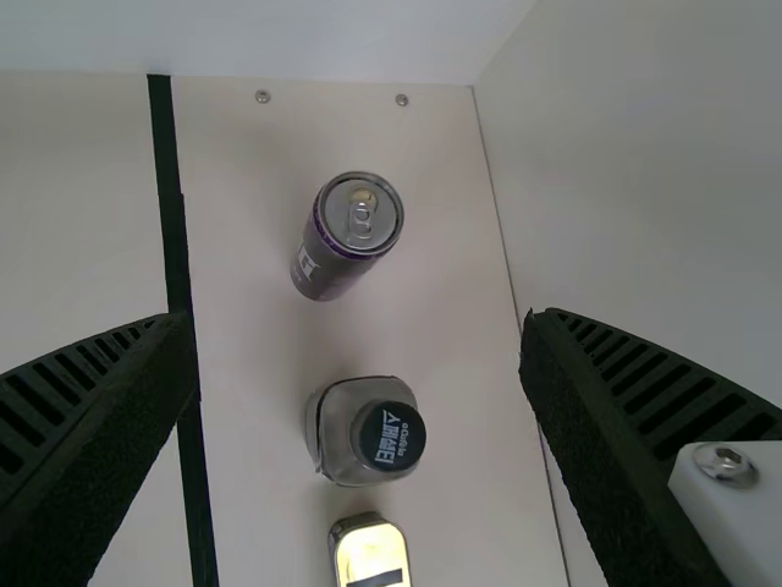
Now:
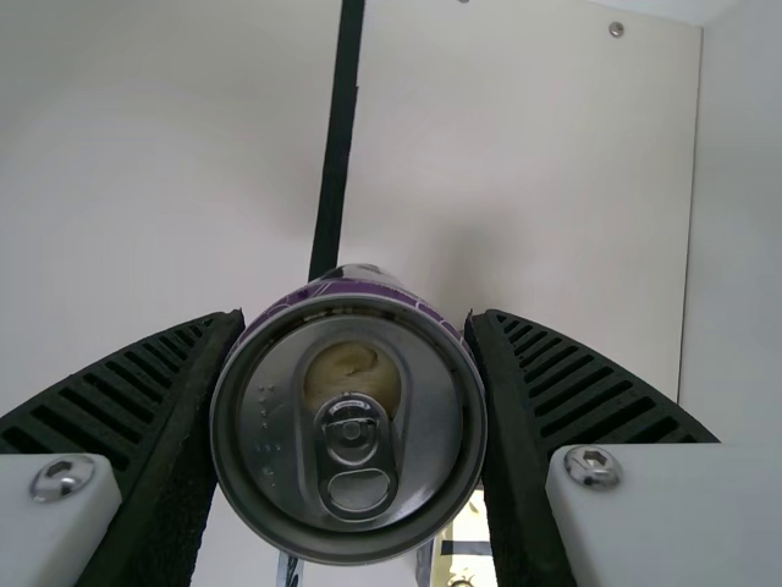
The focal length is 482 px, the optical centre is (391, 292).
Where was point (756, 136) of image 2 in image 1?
[525, 167]
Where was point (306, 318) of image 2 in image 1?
moved
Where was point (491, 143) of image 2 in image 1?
hidden
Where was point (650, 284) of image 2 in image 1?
[482, 303]
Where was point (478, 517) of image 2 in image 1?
[373, 553]
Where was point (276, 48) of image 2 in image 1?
[96, 175]
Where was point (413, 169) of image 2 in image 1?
[249, 255]
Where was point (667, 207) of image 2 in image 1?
[480, 235]
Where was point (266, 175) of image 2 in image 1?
[110, 292]
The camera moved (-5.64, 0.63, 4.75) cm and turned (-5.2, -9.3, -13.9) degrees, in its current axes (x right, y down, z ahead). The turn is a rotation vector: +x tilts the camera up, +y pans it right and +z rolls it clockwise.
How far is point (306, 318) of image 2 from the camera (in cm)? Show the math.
In image 1: it moved, so can't triangulate
Depth by eye: about 9.4 cm
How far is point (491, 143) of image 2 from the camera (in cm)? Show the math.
In image 1: hidden, so can't triangulate
Depth by eye: about 39.1 cm
